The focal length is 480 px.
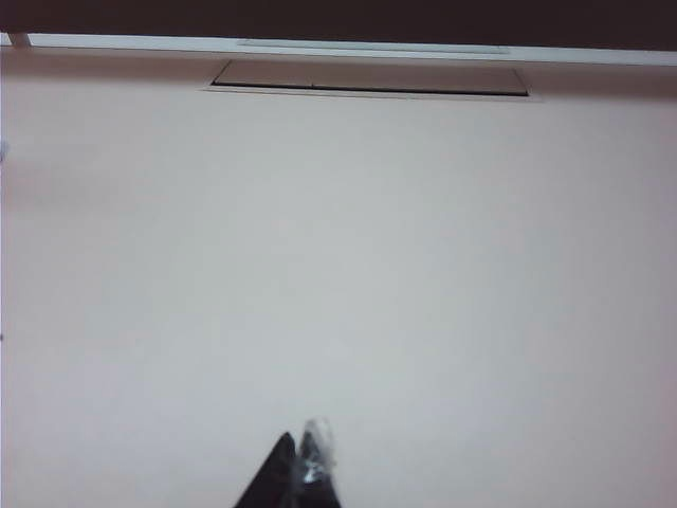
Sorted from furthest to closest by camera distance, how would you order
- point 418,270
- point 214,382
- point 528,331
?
point 418,270 > point 528,331 > point 214,382

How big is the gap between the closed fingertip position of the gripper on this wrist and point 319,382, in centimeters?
15.3

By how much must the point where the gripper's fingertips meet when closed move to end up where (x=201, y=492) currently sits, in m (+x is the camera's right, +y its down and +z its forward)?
(-0.051, 0.063, 0.107)

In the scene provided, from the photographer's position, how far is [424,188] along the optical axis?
1.296ft

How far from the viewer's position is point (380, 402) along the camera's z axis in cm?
23.7

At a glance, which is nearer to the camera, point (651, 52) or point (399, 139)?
point (399, 139)

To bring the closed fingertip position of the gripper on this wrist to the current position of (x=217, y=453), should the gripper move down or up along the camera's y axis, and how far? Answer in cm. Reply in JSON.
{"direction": "down", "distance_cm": 5.3}

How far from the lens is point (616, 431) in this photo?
0.743 feet

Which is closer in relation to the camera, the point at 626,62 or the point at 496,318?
the point at 496,318

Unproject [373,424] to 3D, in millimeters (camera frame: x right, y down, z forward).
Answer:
(14, 81, 228)

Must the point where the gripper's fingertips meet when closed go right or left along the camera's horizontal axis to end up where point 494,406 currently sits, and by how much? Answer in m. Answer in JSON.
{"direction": "right", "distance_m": 0.082}

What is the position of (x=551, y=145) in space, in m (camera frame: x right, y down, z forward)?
(0.196, -0.101, 0.459)

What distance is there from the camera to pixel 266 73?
610mm

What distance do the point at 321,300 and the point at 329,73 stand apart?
40.8 centimetres

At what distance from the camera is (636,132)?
484 mm

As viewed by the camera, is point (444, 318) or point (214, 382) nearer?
point (214, 382)

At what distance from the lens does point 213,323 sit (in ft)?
0.911

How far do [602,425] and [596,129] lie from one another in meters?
0.355

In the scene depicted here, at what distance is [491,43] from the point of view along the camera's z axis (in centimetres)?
64.0

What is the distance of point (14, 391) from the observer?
0.240 m

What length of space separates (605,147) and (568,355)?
27.9cm

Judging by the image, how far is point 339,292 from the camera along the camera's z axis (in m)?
0.299

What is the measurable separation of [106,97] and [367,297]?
0.425 m

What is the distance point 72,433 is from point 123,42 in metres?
0.623

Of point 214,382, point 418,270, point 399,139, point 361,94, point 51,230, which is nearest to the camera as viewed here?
point 214,382

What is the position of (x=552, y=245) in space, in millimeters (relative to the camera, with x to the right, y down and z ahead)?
(146, -5, 339)

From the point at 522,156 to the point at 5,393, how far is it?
419 mm
